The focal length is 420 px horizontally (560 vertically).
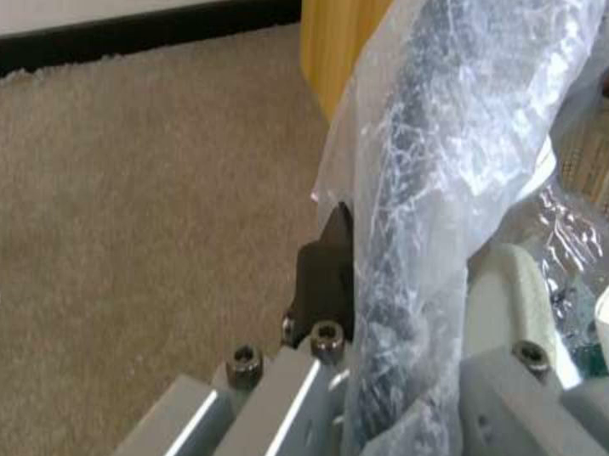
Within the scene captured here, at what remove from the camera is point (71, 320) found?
44.7 centimetres

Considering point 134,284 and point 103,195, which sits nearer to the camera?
point 134,284

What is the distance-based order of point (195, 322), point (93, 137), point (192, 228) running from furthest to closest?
point (93, 137), point (192, 228), point (195, 322)

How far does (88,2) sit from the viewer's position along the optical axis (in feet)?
2.165

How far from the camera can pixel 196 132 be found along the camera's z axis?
24.73 inches

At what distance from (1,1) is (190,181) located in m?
0.347

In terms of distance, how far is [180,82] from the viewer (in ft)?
2.269

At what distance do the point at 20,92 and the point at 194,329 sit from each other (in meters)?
0.442

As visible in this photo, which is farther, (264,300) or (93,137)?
(93,137)

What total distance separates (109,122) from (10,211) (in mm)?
163

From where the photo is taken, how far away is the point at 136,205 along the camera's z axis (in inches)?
21.38

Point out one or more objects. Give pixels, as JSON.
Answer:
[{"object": "trash bin", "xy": [455, 143]}]

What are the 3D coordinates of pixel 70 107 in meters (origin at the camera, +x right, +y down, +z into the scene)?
(-0.352, -0.137, 0.643)

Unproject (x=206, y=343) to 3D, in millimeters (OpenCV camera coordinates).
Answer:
(-102, 91, 442)

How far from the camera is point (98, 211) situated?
0.535 metres

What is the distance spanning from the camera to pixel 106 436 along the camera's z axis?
38.5 cm

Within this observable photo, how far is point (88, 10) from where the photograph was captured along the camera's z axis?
66.6cm

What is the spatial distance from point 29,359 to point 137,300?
0.108 m
